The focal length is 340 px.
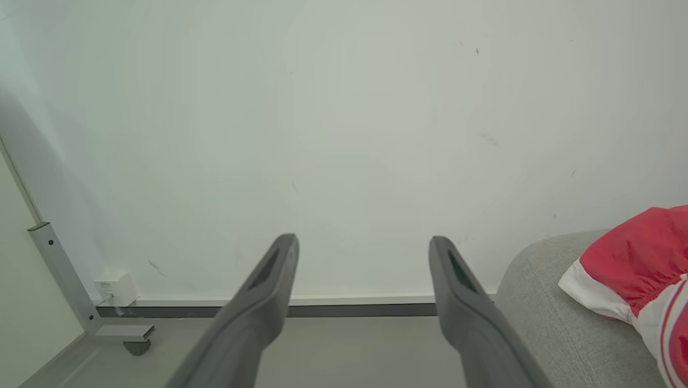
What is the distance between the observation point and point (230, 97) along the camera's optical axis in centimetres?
73.5

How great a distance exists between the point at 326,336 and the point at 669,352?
0.731 m

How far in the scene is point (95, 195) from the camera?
0.910 metres

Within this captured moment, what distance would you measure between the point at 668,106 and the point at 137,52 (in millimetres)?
1037

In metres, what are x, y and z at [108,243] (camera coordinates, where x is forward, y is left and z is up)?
(0.961, 0.661, -0.139)

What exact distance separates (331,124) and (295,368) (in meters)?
0.545

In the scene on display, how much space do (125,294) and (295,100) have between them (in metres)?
0.759

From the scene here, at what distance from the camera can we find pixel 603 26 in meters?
0.540

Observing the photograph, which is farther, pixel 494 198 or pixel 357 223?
pixel 357 223

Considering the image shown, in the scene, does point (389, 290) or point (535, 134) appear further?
point (389, 290)

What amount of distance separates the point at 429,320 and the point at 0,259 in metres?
0.960

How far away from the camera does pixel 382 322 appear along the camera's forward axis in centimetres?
82.0

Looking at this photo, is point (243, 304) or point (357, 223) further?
point (357, 223)

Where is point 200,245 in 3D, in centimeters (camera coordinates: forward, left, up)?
(89.2, 37.5, -13.5)

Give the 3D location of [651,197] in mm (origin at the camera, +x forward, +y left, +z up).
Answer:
(606, -605, -3)

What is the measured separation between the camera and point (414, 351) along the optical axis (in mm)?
716

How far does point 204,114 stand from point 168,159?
0.511 feet

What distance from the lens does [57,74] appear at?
0.811 meters

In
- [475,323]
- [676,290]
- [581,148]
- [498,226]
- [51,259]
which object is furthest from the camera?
[51,259]

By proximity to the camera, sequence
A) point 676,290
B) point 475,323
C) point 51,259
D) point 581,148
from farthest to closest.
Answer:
point 51,259 > point 581,148 > point 676,290 > point 475,323

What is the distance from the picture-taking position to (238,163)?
2.572ft

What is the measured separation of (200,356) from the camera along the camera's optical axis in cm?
6.5

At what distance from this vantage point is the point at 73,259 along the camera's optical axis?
1.010 meters
